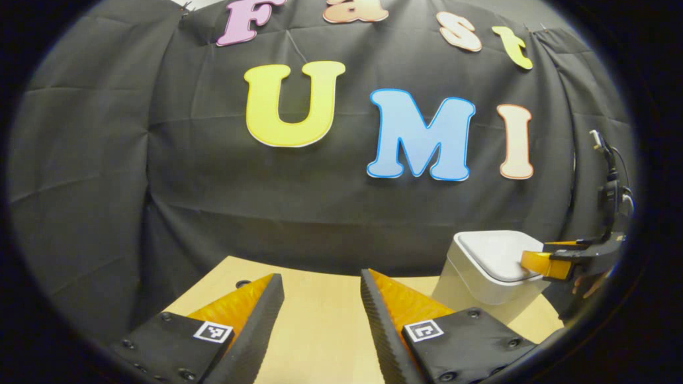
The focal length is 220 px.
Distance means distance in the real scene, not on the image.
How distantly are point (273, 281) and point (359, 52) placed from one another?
2.732 feet

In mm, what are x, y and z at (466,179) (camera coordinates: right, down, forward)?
(482, -48, 715)

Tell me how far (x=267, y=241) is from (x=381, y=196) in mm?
479

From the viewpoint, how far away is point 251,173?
2.370 feet

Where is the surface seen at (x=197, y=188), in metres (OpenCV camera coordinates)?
(-0.596, -0.009, 0.737)

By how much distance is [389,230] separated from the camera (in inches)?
29.80

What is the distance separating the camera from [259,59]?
0.634 meters

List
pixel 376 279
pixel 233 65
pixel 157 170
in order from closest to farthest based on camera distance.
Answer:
pixel 376 279
pixel 233 65
pixel 157 170

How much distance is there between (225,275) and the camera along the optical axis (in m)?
0.619

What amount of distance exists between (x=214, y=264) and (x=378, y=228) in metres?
0.759

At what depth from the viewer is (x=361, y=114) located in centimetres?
67.9

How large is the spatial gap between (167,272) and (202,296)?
621 mm

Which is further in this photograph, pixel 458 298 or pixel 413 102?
pixel 413 102

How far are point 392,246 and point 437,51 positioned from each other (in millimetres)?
909

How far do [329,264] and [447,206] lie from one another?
0.516 m

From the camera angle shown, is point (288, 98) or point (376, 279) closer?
point (376, 279)

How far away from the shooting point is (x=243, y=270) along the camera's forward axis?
67.3cm

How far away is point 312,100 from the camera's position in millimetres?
665

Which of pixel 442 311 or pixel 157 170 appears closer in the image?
pixel 442 311

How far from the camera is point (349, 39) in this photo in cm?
61.7

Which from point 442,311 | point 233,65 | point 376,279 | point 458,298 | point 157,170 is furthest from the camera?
point 157,170

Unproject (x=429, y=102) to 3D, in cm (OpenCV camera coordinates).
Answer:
(32.9, -35.9, 66.4)

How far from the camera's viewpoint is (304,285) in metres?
0.643
